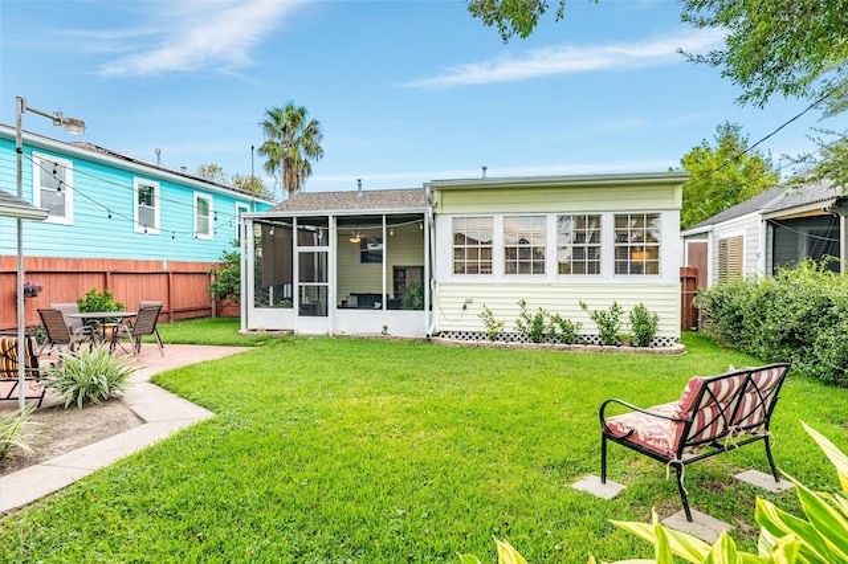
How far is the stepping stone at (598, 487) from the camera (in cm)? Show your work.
Edges: (570, 485), (626, 488)
True size ≈ 40.9 cm
Size in pixels = √((626 − 570)² + (488 − 485)²) = 56 px
Focal length ≈ 470 px
Depth = focal length × true size ÷ size in pixels = 470 × 40.9 ÷ 56 = 343.3 cm
